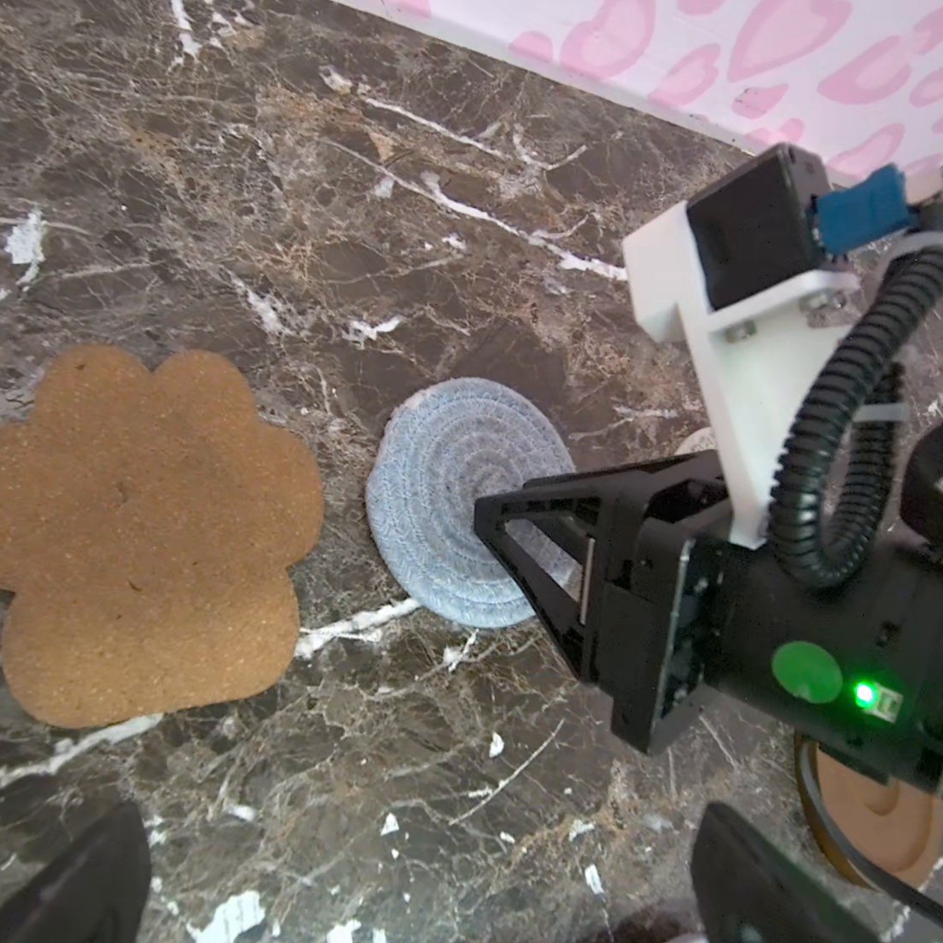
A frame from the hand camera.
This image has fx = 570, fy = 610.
The gap from the gripper tips to the tan paw coaster at x=133, y=538 is around 14.2 cm.
